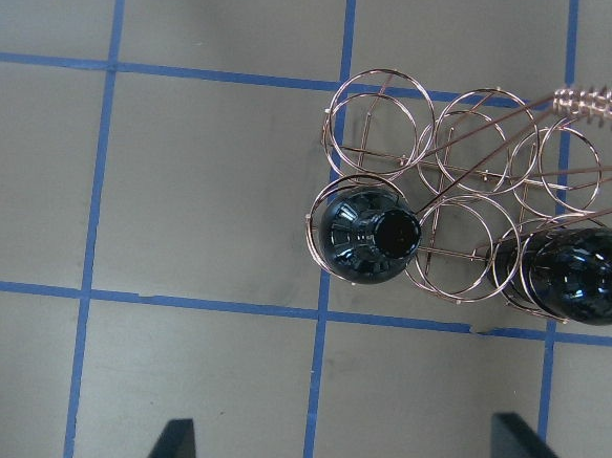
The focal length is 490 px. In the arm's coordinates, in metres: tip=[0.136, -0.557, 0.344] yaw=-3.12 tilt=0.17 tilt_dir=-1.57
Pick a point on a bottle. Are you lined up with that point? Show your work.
Bottle: pixel (370, 227)
Where the gripper would land: (316, 331)
Error right in the image ≈ 0.025 m
Error up in the image ≈ 0.077 m
Image right, in the arm's axes = (cos(yaw), sin(yaw)) = (cos(-3.12), sin(-3.12)) = (-1.000, -0.022)
Image up, in the arm's axes = (-sin(yaw), cos(yaw)) = (0.022, -1.000)
Move = error right × image right + error up × image up = 0.025 × (-1.000, -0.022) + 0.077 × (0.022, -1.000) = (-0.023, -0.078) m
New position = tip + move = (0.136, -0.557) + (-0.023, -0.078) = (0.113, -0.635) m
Length of the move = √((-0.023)² + (-0.078)²) = 0.081 m
Lined up (within 0.02 m)? 0.081 ≥ 0.02, so no
